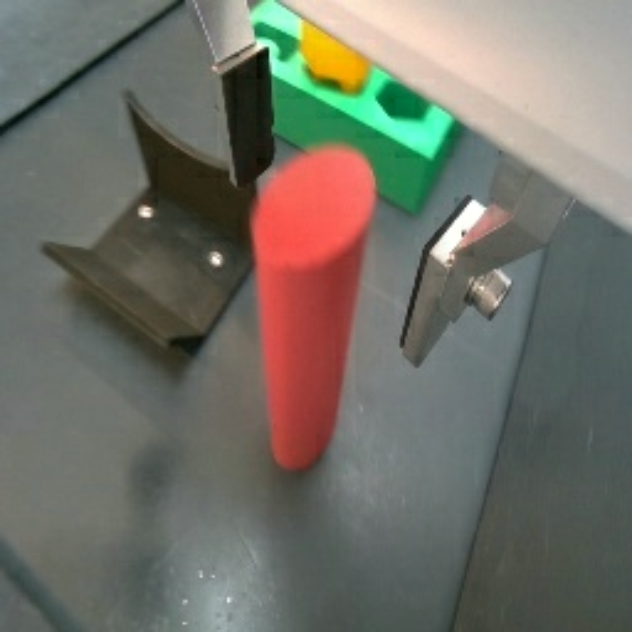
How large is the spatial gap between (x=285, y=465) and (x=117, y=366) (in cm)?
13.4

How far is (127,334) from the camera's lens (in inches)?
11.32

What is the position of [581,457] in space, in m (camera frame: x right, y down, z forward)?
(0.151, 0.059, 0.211)

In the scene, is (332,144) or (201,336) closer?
(201,336)

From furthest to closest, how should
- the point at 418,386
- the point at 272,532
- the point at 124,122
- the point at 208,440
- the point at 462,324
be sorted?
the point at 124,122
the point at 462,324
the point at 418,386
the point at 208,440
the point at 272,532

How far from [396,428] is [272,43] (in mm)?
303

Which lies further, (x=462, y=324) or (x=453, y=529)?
(x=462, y=324)

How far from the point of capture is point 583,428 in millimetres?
220

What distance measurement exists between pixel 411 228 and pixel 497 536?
200mm

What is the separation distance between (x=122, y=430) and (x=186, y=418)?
42 millimetres

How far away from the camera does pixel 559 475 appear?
21.4 cm

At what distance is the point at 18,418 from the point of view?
0.842 feet

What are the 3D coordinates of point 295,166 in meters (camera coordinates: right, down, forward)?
(-0.005, -0.043, 0.146)

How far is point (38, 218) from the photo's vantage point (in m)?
0.335

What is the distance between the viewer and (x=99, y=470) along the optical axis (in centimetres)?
24.4

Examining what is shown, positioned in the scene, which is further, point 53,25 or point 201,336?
point 53,25

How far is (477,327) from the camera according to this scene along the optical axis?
11.85 inches

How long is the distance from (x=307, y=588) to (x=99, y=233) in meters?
0.271

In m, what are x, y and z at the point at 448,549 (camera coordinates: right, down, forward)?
(0.084, 0.106, 0.230)

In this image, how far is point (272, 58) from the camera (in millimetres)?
366

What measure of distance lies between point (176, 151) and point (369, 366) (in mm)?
193

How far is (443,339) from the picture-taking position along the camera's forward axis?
0.295m

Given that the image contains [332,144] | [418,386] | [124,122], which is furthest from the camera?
[124,122]
